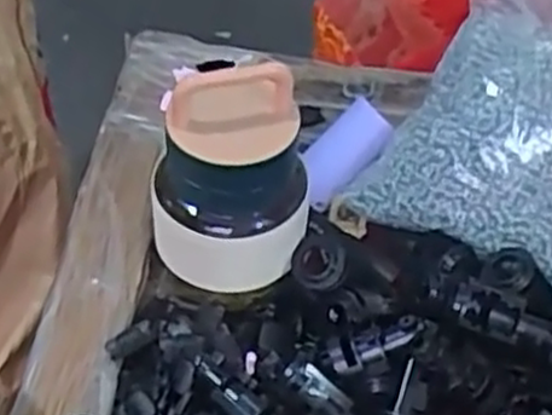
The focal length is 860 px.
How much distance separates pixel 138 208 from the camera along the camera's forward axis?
0.472 m

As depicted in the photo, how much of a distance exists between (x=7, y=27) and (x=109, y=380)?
25.11 inches

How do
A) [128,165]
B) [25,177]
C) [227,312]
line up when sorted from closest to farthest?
[227,312] < [128,165] < [25,177]

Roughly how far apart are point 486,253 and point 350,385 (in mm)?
103

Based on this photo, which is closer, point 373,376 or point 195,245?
point 373,376

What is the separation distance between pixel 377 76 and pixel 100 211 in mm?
188

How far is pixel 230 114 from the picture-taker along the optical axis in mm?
399

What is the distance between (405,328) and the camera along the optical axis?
0.389 m

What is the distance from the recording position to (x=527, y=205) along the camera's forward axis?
42.4cm

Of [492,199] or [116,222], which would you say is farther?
[116,222]

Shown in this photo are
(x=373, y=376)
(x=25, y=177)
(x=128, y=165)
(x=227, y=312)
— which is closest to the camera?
(x=373, y=376)

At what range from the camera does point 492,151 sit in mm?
423

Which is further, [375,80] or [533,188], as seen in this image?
[375,80]

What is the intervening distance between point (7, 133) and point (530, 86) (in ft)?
2.021

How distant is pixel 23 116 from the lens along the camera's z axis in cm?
90.9

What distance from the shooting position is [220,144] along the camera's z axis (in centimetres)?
38.0

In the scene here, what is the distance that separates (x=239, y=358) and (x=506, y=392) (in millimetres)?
124

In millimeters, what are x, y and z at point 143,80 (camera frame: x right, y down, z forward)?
(-84, -80, 548)

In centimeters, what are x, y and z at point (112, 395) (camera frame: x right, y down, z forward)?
(-7.7, 8.8, 39.8)

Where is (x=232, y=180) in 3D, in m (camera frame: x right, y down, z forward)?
(-0.019, -0.012, 0.381)

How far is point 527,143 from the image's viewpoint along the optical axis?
41.9 centimetres

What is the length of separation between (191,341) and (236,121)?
109 mm

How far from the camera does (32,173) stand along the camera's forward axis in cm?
94.5
